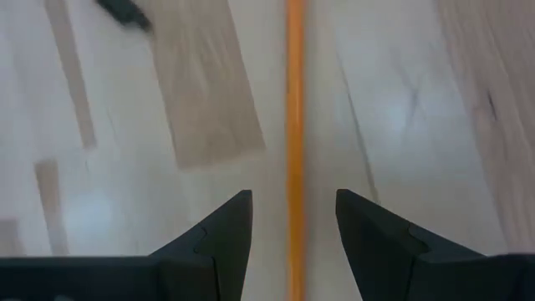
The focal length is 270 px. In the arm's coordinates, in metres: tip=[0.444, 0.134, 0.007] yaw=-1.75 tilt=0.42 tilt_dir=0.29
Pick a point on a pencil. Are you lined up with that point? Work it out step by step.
Pencil: at (294, 125)
Spot straight below the gripper: (297, 194)
Offset right in the image ≈ -0.001 m
Offset up in the image ≈ 0.030 m
Image right, in the arm's axes = (cos(yaw), sin(yaw)) = (cos(-1.75), sin(-1.75)) = (-0.178, -0.984)
Image up, in the arm's axes = (-sin(yaw), cos(yaw)) = (0.984, -0.178)
Move = offset right × image right + offset up × image up = -0.001 × (-0.178, -0.984) + 0.030 × (0.984, -0.178) = (0.030, -0.004) m
Target = tip + move = (0.444, 0.134) + (0.030, -0.004) = (0.474, 0.130) m
Distance to move = √(0.030² + (-0.004)²) = 0.030 m
Lined up (within 0.02 m)? 0.030 ≥ 0.02, so no
